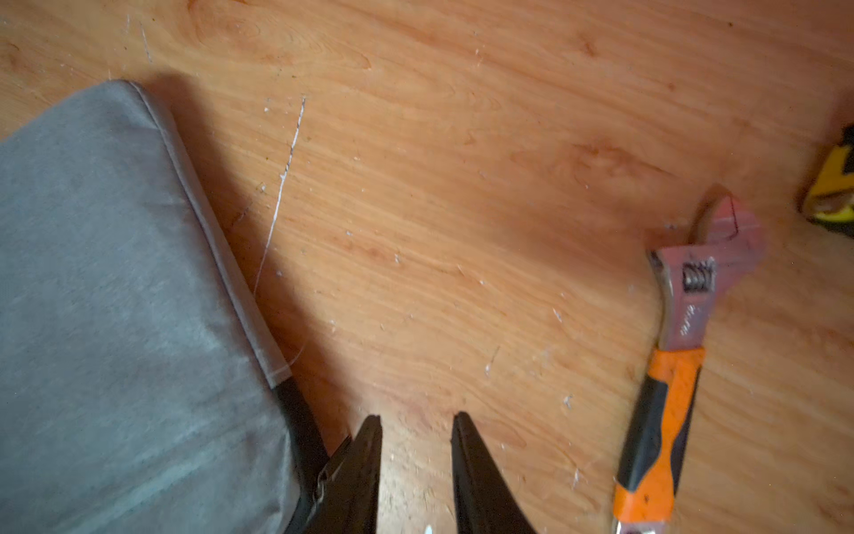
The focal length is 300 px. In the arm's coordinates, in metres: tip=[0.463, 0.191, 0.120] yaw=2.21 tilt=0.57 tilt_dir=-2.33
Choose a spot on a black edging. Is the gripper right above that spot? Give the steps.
Black edging: at (295, 417)
Spot straight below the gripper: (437, 360)
Error right in the image ≈ -0.086 m
Error up in the image ≈ -0.031 m
Image right, in the arm's axes = (cos(yaw), sin(yaw)) = (cos(2.21), sin(2.21)) = (-0.597, 0.803)
Image up, in the arm's axes = (-sin(yaw), cos(yaw)) = (-0.803, -0.597)
Move = error right * image right + error up * image up = -0.086 * (-0.597, 0.803) + (-0.031) * (-0.803, -0.597) = (0.076, -0.051) m
Target = tip + move = (0.463, 0.191) + (0.076, -0.051) = (0.539, 0.140) m
Distance to move = sqrt(0.076^2 + (-0.051)^2) = 0.092 m
Lined up (within 0.02 m)? 0.092 >= 0.02, so no
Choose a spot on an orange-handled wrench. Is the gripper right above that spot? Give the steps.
Orange-handled wrench: at (666, 402)
Spot straight below the gripper: (437, 360)
Error right in the image ≈ 0.132 m
Error up in the image ≈ -0.015 m
Image right, in the arm's axes = (cos(yaw), sin(yaw)) = (cos(2.21), sin(2.21)) = (-0.597, 0.803)
Image up, in the arm's axes = (-sin(yaw), cos(yaw)) = (-0.803, -0.597)
Move = error right * image right + error up * image up = 0.132 * (-0.597, 0.803) + (-0.015) * (-0.803, -0.597) = (-0.067, 0.115) m
Target = tip + move = (0.463, 0.191) + (-0.067, 0.115) = (0.396, 0.306) m
Distance to move = sqrt((-0.067)^2 + 0.115^2) = 0.133 m
Lined up (within 0.02 m)? 0.133 >= 0.02, so no
